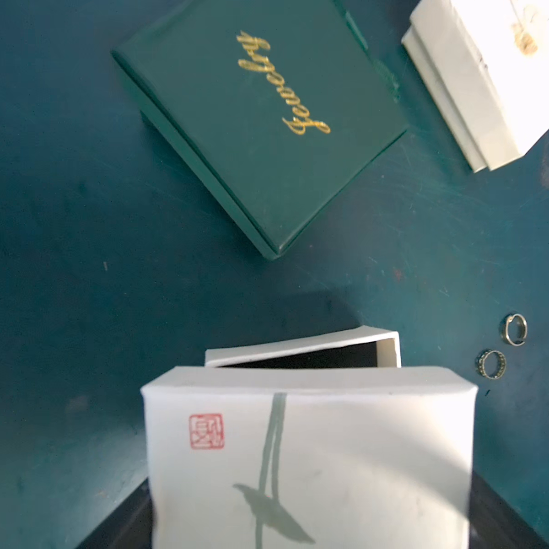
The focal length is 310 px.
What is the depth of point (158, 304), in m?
0.14
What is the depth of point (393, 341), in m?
0.15
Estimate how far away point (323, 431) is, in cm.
7.4
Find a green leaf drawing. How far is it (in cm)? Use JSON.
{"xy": [269, 511], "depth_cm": 7.6}
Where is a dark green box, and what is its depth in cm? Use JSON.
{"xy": [254, 81], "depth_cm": 11.6}
